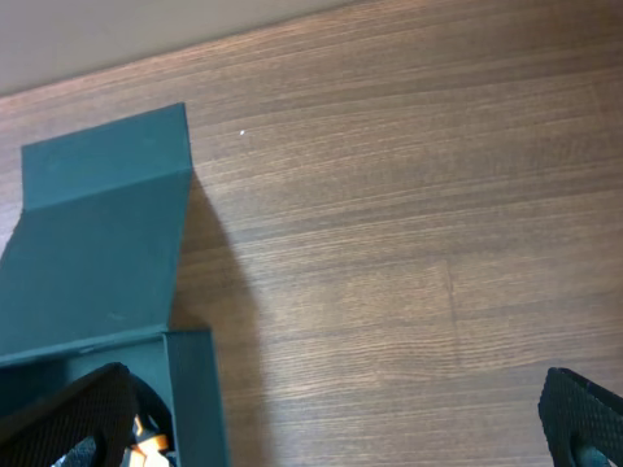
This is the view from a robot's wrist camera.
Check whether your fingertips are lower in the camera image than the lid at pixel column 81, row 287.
Yes.

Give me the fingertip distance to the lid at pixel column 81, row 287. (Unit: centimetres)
~36.3 cm.

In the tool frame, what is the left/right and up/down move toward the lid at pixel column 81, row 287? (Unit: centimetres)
23.3 cm left / 13.0 cm down.

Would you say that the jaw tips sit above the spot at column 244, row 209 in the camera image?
No.

